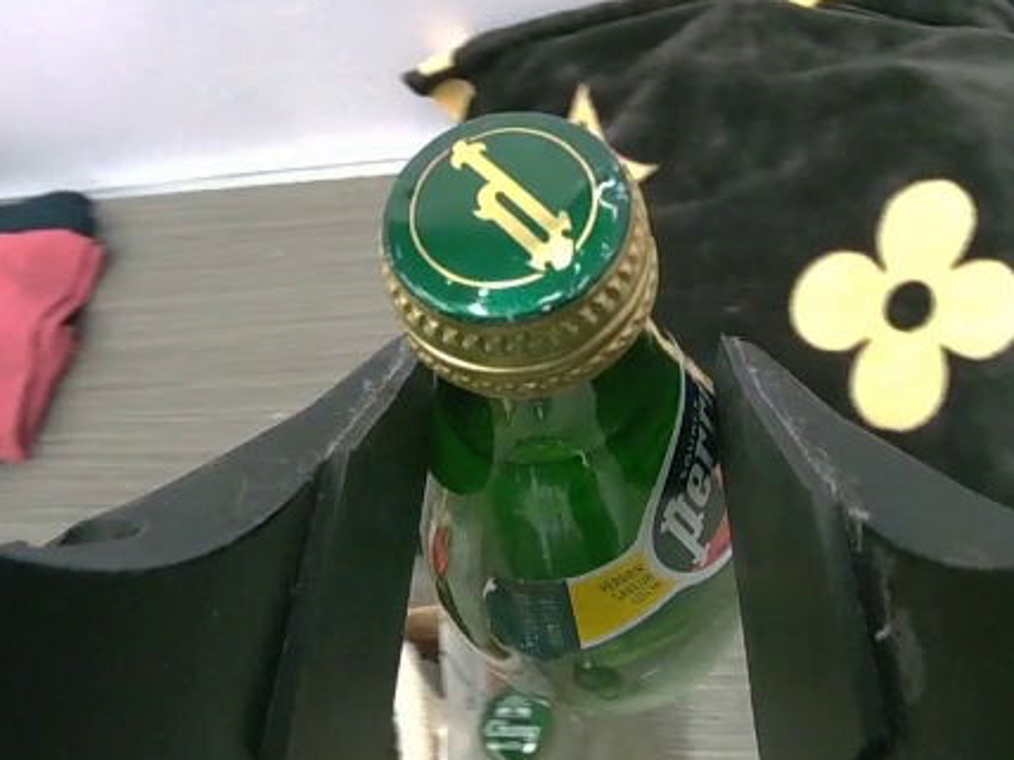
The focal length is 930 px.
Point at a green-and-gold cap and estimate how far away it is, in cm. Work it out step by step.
Location: (517, 237)
Edges: (484, 117), (552, 390)
Span in pixels = √((552 - 484)² + (390 - 117)²) = 281 px
Actual span ≈ 3.2 cm
Distance = focal length · actual span / span in pixels = 930 · 3.2 / 281 = 10.6 cm
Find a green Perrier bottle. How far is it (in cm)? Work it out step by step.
Location: (576, 533)
Edges: (434, 431), (709, 392)
Span in pixels = √((709 - 434)² + (431 - 392)²) = 278 px
Actual span ≈ 4.1 cm
Distance = focal length · actual span / span in pixels = 930 · 4.1 / 278 = 13.7 cm
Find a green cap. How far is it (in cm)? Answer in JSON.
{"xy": [522, 732], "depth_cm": 33.6}
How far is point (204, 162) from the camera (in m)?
0.794
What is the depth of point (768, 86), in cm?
51.6
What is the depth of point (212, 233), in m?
0.759
